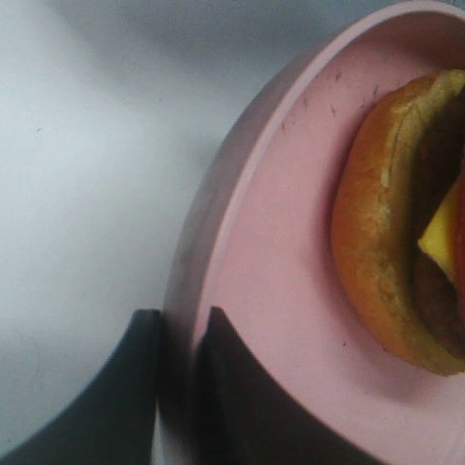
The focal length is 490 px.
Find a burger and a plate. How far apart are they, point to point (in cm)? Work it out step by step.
Burger: pixel (397, 265), depth ≈ 14.9 cm
Plate: pixel (273, 256), depth ≈ 15.1 cm
Gap in the image plane ≈ 3.7 cm
Depth gap = 15.1 − 14.9 = 0.2 cm
Total distance = √(gap in the image plane² + depth gap²) = √(3.7² + 0.2²) = 3.7 cm
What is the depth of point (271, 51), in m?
0.307
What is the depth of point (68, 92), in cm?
23.9
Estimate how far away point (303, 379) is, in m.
0.158
